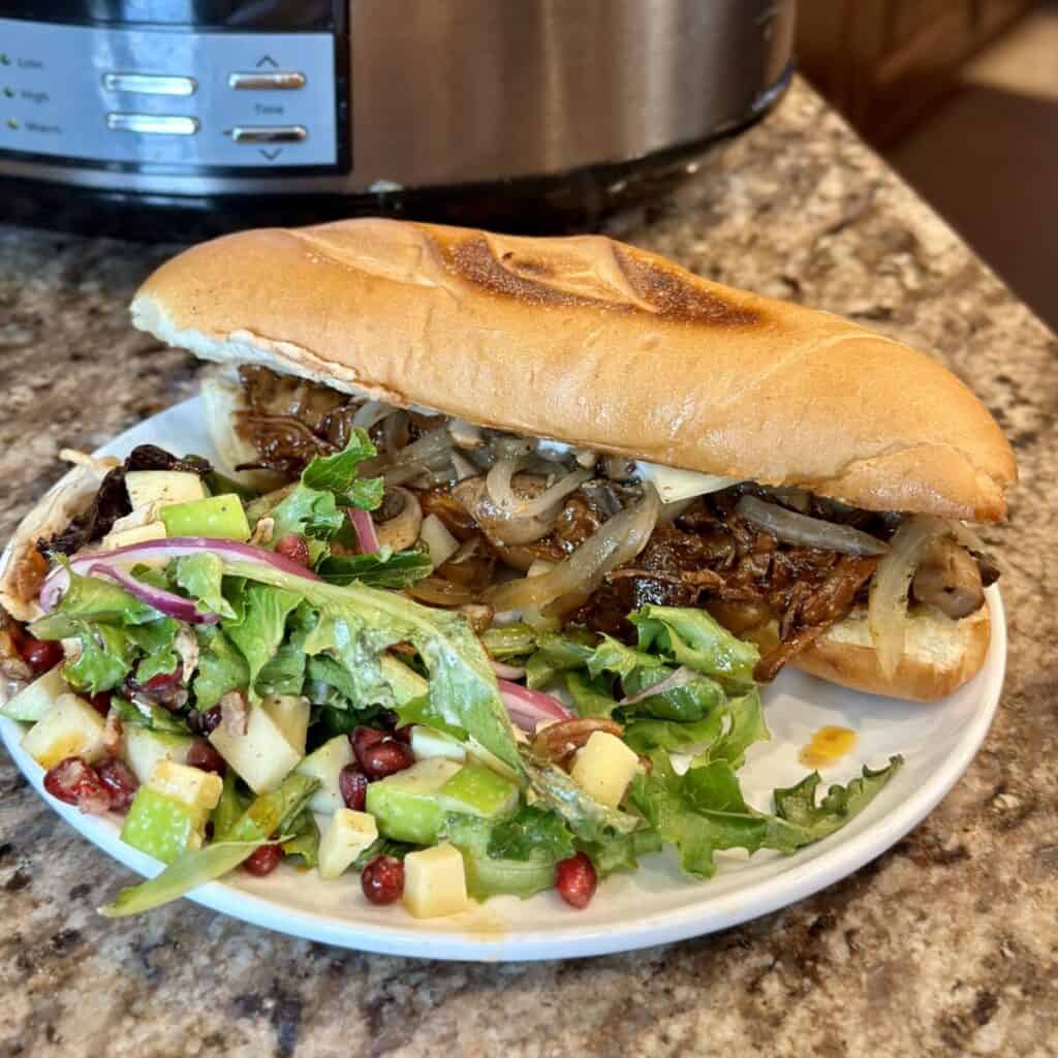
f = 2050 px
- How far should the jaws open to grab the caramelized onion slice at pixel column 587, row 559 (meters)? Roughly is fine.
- Approximately 0.01 m.
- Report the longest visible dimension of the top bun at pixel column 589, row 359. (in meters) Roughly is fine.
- 0.21 m end to end.
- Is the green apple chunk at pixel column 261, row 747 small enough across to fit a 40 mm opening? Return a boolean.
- true
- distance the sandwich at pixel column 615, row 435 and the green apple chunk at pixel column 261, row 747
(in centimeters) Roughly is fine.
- About 11 cm.
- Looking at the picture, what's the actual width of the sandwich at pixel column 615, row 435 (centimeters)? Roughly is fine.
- Looks like 9 cm.
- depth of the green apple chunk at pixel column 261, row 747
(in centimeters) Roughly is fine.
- It's roughly 43 cm from the lens.
